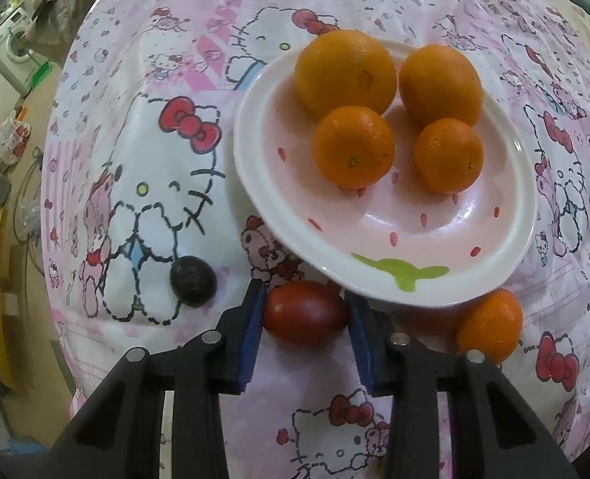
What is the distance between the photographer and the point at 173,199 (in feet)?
0.407

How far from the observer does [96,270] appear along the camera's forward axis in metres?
0.114

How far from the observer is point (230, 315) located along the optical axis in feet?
0.312

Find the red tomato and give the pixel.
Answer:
(305, 319)

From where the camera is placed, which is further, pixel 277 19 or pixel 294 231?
pixel 277 19

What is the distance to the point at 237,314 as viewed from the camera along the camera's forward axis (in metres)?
0.096

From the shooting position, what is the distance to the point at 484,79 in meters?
0.161

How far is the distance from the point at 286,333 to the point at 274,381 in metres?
0.031

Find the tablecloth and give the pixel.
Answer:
(135, 122)

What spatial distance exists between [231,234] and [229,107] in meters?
0.082

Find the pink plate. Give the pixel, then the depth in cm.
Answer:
[510,248], 10.8 cm

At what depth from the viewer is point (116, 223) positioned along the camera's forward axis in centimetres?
11.5

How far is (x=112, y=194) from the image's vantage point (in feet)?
0.383

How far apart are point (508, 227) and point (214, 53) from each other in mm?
237

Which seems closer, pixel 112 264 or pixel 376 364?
pixel 376 364

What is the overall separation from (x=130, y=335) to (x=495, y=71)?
0.365m

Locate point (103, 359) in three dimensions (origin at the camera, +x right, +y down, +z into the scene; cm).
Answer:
(-10.6, 6.8, 10.3)

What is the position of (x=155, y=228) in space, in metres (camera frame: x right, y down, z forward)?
(-0.072, -0.005, 0.120)

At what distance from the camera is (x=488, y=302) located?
0.323 ft

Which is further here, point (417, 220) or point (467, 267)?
point (417, 220)
